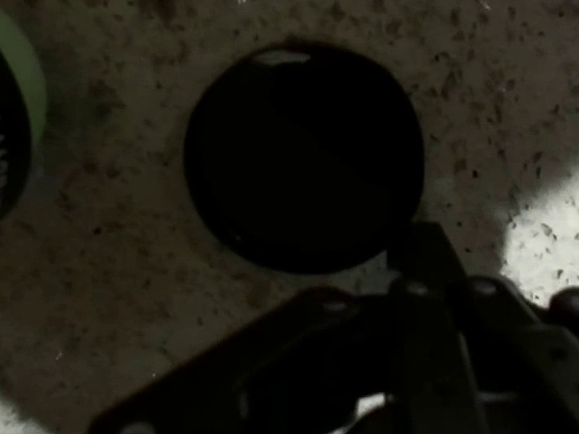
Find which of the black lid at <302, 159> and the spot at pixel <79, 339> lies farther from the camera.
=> The spot at pixel <79, 339>
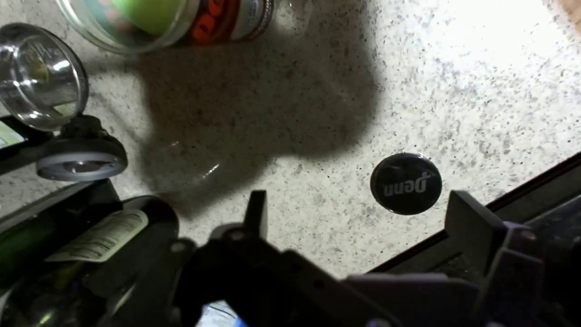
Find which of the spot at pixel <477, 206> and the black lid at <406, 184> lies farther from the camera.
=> The black lid at <406, 184>
